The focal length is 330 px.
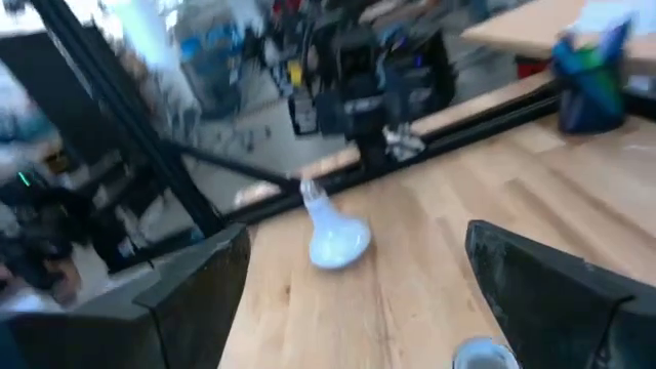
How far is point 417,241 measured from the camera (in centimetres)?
44.8

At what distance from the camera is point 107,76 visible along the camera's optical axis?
0.528 meters

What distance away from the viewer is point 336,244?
1.506ft

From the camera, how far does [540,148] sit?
1.663ft

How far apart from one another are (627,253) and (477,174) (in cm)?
22.4

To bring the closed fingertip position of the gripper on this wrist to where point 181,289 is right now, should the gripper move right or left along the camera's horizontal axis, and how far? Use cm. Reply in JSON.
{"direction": "left", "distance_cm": 4.0}

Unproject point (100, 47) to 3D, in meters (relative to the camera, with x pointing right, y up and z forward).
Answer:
(-0.357, 0.216, 0.518)

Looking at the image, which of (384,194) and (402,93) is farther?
(384,194)

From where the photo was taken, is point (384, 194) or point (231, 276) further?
point (384, 194)

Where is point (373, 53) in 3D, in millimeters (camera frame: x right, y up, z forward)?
(55, 160, 405)

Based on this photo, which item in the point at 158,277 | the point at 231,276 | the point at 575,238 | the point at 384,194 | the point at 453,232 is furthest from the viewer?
the point at 384,194

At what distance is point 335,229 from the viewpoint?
457 mm

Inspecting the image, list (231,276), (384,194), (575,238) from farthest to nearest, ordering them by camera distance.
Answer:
(384,194) > (575,238) > (231,276)

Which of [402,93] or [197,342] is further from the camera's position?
[402,93]

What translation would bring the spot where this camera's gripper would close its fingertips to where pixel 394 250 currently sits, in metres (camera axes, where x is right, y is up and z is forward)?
(0.078, -0.070, 0.342)

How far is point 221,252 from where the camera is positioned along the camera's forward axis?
3.32 inches

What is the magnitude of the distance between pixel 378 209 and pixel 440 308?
0.719 feet

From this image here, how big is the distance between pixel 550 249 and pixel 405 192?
0.480 m

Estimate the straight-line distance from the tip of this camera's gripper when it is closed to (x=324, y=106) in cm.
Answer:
31.5

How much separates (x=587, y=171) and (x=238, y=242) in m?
0.491

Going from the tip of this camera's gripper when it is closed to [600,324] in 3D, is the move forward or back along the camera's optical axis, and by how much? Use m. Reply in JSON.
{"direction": "back", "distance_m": 0.050}

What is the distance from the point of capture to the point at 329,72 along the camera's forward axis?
0.425 meters

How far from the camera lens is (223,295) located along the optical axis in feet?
0.282

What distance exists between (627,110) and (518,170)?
0.174 m

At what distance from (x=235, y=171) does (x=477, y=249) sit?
0.582 m

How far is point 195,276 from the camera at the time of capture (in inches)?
2.83

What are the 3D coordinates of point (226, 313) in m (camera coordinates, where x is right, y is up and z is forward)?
(-0.027, -0.034, 0.088)
